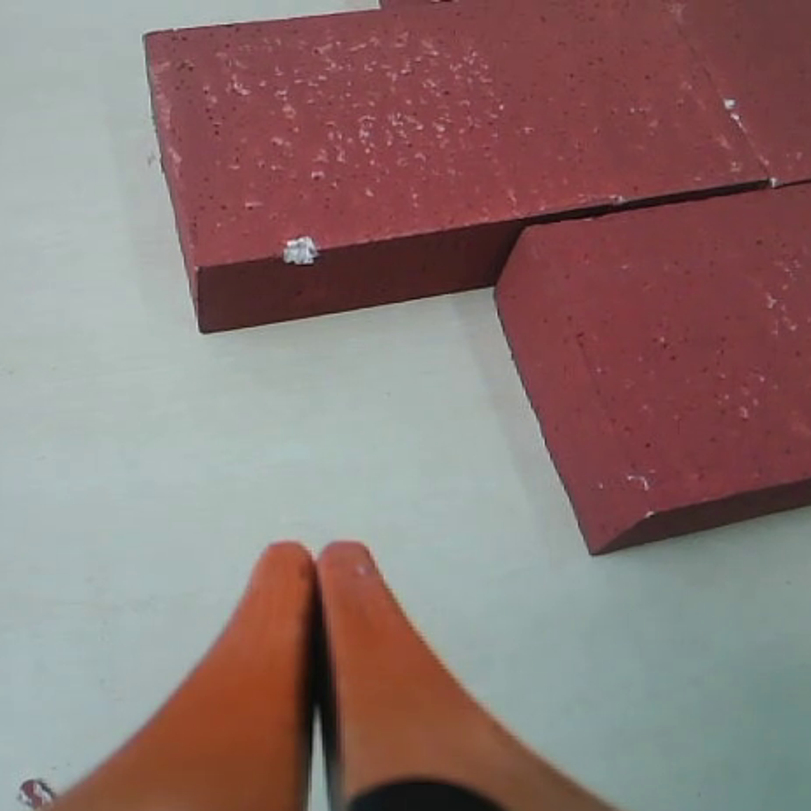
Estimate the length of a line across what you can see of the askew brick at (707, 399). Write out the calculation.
Actual size ≈ 12.4 cm
Endpoints: (677, 206), (726, 522)
Size in the image = √((726 - 677)² + (522 - 206)²) = 320 px
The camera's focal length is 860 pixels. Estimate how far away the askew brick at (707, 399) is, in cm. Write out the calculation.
Depth = focal length · actual size / size in the image = 860 · 12.4 / 320 = 33.3 cm
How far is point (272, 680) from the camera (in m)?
0.082
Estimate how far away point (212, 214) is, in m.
0.322
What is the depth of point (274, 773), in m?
0.066
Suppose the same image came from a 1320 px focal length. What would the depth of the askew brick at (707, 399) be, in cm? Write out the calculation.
Depth = focal length · actual size / size in the image = 1320 · 12.4 / 320 = 51.1 cm
